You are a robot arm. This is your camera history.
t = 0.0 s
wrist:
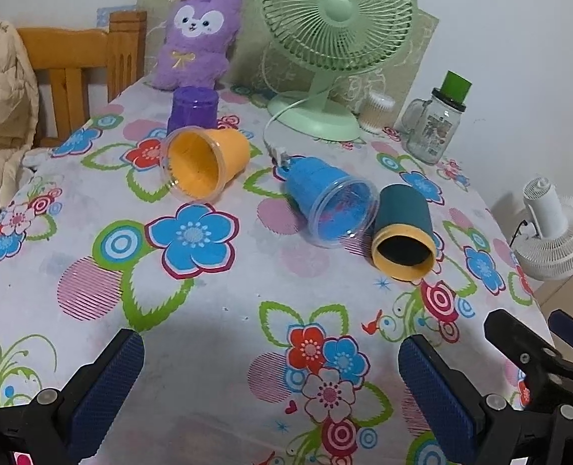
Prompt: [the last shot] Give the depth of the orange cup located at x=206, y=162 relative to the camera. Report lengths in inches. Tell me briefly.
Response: 12.7 inches.

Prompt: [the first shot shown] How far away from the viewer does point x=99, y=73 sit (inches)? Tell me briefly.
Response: That's 20.6 inches.

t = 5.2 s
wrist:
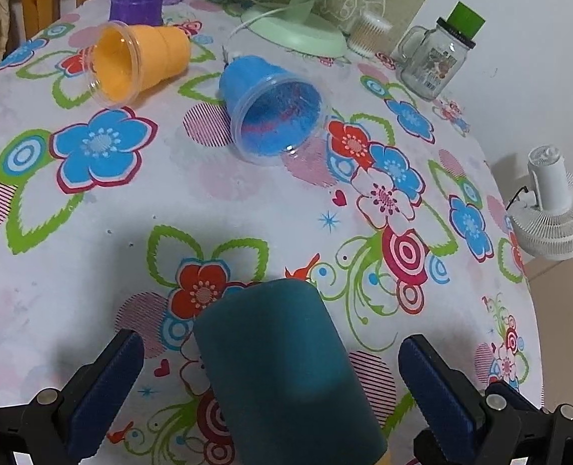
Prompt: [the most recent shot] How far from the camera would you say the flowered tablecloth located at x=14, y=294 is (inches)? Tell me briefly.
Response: Roughly 4.9 inches from the viewpoint.

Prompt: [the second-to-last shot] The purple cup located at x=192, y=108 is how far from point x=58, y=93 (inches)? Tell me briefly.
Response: Straight line: 19.8 inches.

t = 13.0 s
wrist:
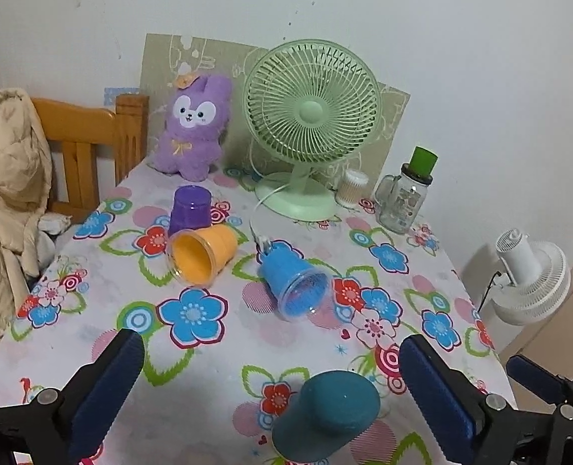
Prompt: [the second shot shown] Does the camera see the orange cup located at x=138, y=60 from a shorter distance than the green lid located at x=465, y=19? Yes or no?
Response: yes

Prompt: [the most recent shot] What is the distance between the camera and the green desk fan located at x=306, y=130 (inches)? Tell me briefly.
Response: 18.0 inches, roughly.

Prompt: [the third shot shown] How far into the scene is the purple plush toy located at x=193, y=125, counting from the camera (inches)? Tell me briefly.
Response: Roughly 22.0 inches from the viewpoint.

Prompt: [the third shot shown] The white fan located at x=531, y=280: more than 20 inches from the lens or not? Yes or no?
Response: yes

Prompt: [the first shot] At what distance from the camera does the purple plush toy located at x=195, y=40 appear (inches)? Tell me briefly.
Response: Estimated at 17.0 inches.

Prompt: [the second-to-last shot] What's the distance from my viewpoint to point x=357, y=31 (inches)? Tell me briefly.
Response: Its depth is about 17.1 inches.

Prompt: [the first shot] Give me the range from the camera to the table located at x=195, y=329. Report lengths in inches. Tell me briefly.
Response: 8.3 inches.

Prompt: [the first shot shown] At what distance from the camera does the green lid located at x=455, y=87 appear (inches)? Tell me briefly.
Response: The depth is 18.0 inches.

